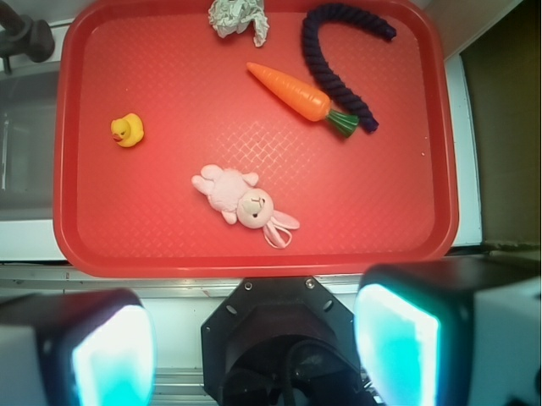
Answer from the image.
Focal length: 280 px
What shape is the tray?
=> Rectangle with rounded corners
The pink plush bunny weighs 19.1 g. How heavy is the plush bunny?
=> 19.1 g
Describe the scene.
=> A red tray holds several small items, including a yellow toy duck, a carrot, a pink plush bunny, a dark blue twisted rope and some crumpled pale material. Parts of a gripper with glowing blue-green pads are visible along the bottom. A grey basin with a dark tap sits at the left.
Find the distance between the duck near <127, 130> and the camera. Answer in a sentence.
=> The camera is separated from the duck near <127, 130> by 27.0 centimeters.
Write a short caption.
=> A robot gripper hovers over a tray of small toys and odds and ends.
